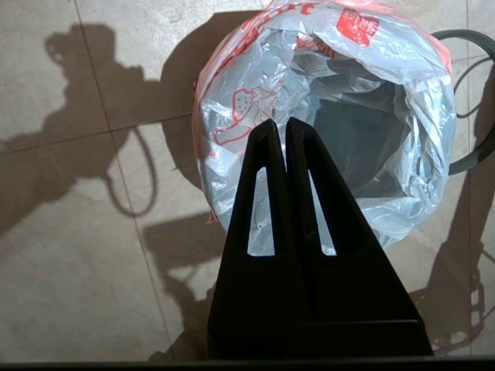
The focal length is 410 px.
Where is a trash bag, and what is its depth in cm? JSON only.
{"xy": [330, 62], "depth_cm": 43.3}
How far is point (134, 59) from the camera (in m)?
0.61
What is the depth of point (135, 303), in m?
0.71
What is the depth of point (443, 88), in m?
0.38
